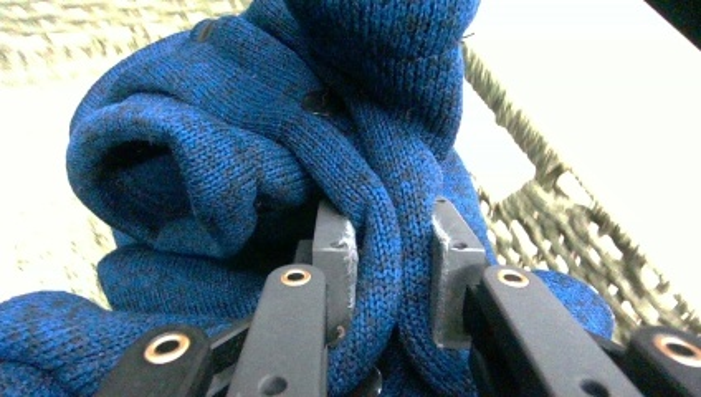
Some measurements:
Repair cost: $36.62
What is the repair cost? It is $36.62.
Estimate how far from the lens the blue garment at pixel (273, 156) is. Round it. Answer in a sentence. It's about 9 centimetres away.
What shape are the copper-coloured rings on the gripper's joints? They are round.
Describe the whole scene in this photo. A two-fingered gripper with dark grey parts reaches in from the bottom of the view, with knitted fabric bunched up between its fingers. The blue fabric is crumpled and folded over itself. Behind it are a pale, coarsely woven surface and bright white areas.
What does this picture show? It shows a robotic gripper with its fingers around a crumpled piece of blue knitted fabric, above a pale woven surface.
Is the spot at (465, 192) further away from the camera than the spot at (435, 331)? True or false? true
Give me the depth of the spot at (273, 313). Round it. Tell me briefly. Looks like 6 centimetres.
